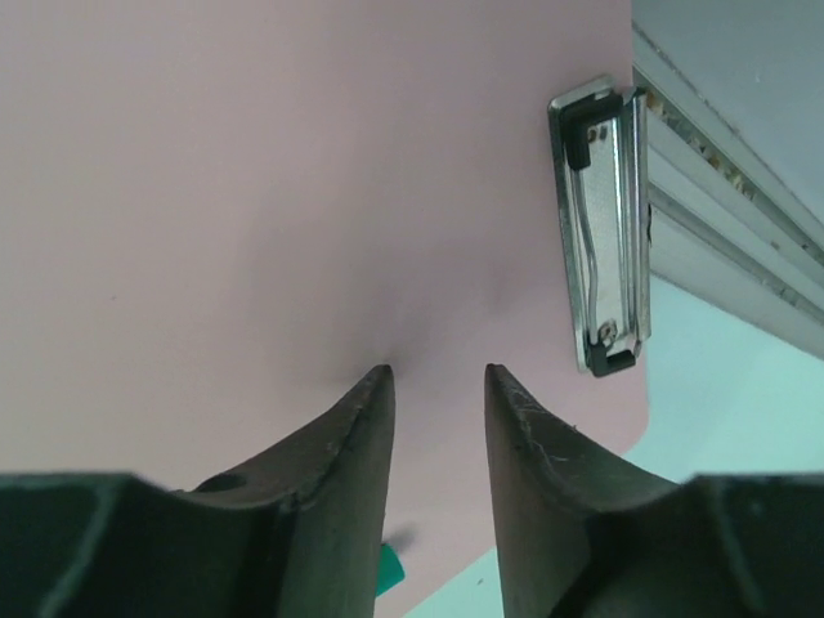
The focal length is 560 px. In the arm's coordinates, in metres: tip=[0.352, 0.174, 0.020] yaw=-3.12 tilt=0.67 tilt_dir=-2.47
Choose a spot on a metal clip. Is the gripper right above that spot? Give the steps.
Metal clip: at (599, 115)
Going straight down, the gripper lands at: (414, 361)
Gap right in the picture ≈ 0.052 m
Gap up in the picture ≈ 0.063 m
Picture right, in the arm's axes = (cos(yaw), sin(yaw)) = (cos(-3.12), sin(-3.12)) = (-1.000, -0.022)
Picture up, in the arm's axes = (-sin(yaw), cos(yaw)) = (0.022, -1.000)
Move = gap right * picture right + gap up * picture up = 0.052 * (-1.000, -0.022) + 0.063 * (0.022, -1.000) = (-0.051, -0.064) m
Target = tip + move = (0.352, 0.174) + (-0.051, -0.064) = (0.301, 0.110) m
Length of the move = sqrt((-0.051)^2 + (-0.064)^2) = 0.082 m
Lined up (within 0.02 m)? 0.082 >= 0.02, so no
